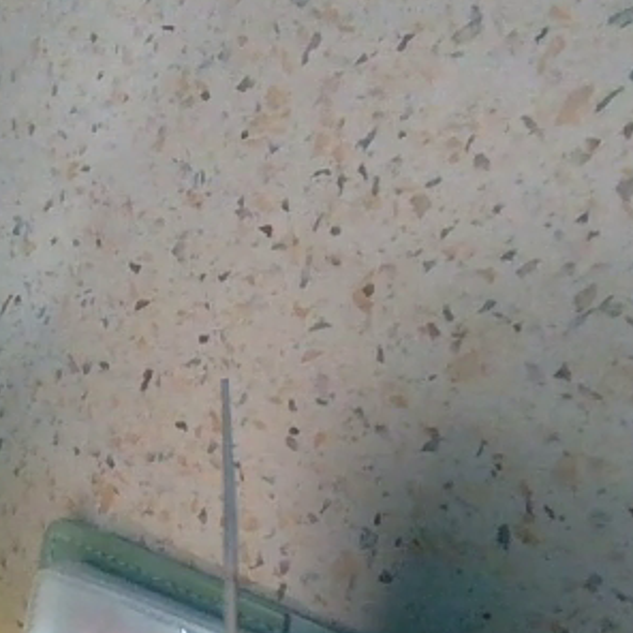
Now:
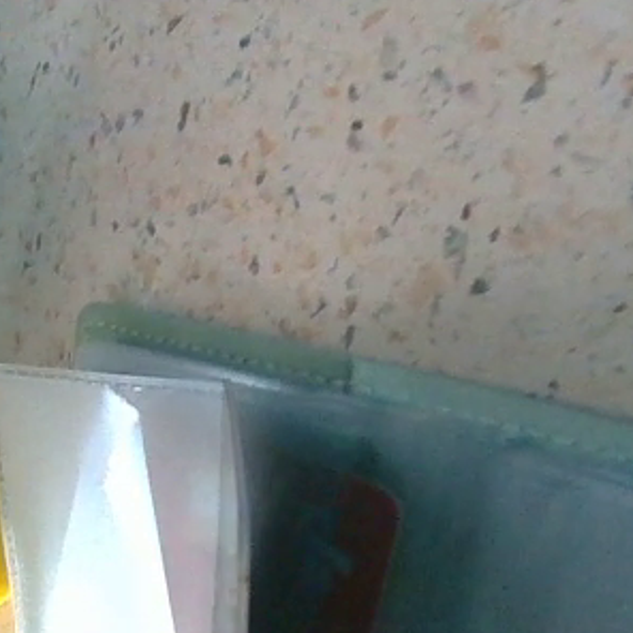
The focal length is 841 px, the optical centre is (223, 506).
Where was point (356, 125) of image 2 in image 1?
[293, 430]
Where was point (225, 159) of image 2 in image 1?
[181, 424]
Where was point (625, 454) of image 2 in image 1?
out of view
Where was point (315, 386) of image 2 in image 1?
[258, 631]
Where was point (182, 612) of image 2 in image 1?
out of view
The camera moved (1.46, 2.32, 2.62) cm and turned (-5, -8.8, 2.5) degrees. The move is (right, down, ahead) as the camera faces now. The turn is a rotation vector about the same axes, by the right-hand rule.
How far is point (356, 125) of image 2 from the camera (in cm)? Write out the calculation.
Match in image 1: (293, 430)
Lens distortion: small
Corrected for the turn = (293, 430) rotated by (5, 8.8, -2.5) degrees = (422, 346)
Disparity in y = 346 - 125 = 221 px
Pixels from centre = 346 - 506 = -160 px
Depth = (focal length · move down - pixels from centre · move ahead) / disparity = (841 · 2.32 - (-160) · 2.62) / 221 = (1951.12 - (-419.2)) / 221 = 2370.32 / 221 = 10.7 cm
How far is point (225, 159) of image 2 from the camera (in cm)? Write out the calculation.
Match in image 1: (181, 424)
Lens distortion: small
Corrected for the turn = (181, 424) rotated by (5, 8.8, -2.5) degrees = (306, 348)
Disparity in y = 348 - 159 = 189 px
Pixels from centre = 348 - 506 = -158 px
Depth = (focal length · move down - pixels from centre · move ahead) / disparity = (841 · 2.32 - (-158) · 2.62) / 189 = (1951.12 - (-413.96)) / 189 = 2365.08 / 189 = 12.5 cm
